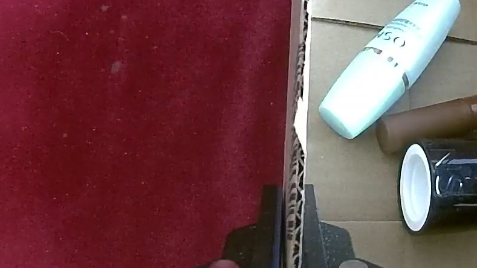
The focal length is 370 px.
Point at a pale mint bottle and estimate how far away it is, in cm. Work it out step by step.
Position in the image: (388, 64)
Endpoints: (371, 40), (415, 82)
Apparent size = sqrt((415 - 371)^2 + (82 - 40)^2) = 61 px
Actual size: about 2.5 cm
Depth = focal length * actual size / apparent size = 370 * 2.5 / 61 = 15.2 cm
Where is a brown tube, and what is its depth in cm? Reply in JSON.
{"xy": [454, 121], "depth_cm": 14.6}
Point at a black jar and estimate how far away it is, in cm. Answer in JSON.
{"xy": [460, 194], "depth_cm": 11.6}
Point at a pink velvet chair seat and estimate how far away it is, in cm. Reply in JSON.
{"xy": [80, 46], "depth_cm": 16.8}
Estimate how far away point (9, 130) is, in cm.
15.0
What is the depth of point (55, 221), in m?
0.136
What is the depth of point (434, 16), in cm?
15.2
